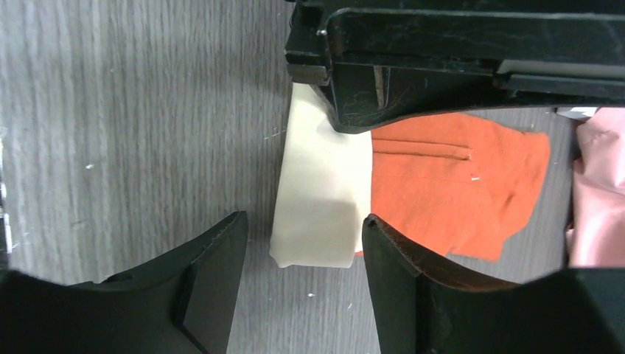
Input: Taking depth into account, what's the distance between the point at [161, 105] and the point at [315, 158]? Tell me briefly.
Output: Roughly 2.8 inches.
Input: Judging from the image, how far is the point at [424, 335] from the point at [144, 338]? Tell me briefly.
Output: Approximately 2.3 inches.
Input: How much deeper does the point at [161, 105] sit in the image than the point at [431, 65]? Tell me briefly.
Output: By about 1.9 inches.
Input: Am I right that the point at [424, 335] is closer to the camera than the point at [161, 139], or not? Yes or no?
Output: yes
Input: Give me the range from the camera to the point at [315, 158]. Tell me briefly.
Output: The point at [315, 158] sits about 6.0 inches away.
